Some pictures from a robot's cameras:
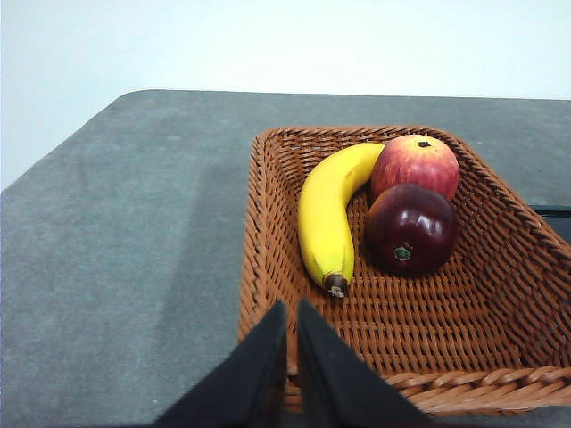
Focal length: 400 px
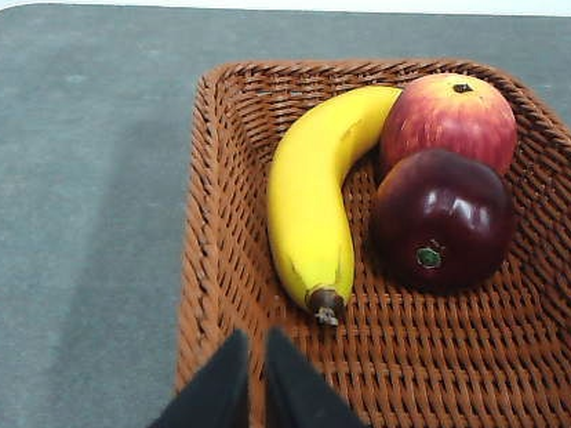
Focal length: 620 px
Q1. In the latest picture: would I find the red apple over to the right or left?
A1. Right

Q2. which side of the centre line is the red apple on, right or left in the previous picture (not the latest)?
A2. Right

